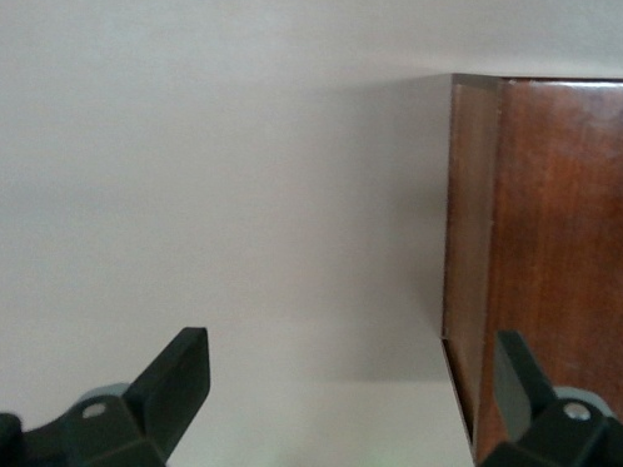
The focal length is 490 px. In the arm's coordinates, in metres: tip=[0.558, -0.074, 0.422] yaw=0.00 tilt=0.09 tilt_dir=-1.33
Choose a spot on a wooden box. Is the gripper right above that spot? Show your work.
Wooden box: pixel (612, 204)
Going straight down, the gripper lands at: (365, 162)
Error right in the image: about 0.199 m
Error up in the image: about -0.007 m
Image right, in the arm's axes = (cos(yaw), sin(yaw)) = (cos(0.00), sin(0.00)) = (1.000, 0.000)
Image up, in the arm's axes = (-sin(yaw), cos(yaw)) = (0.000, 1.000)
Move = error right * image right + error up * image up = 0.199 * (1.000, 0.000) + (-0.007) * (0.000, 1.000) = (0.199, -0.007) m
New position = tip + move = (0.558, -0.074) + (0.199, -0.007) = (0.757, -0.081) m
Distance to move = sqrt(0.199^2 + (-0.007)^2) = 0.199 m
Lined up (within 0.02 m)? 0.199 >= 0.02, so no
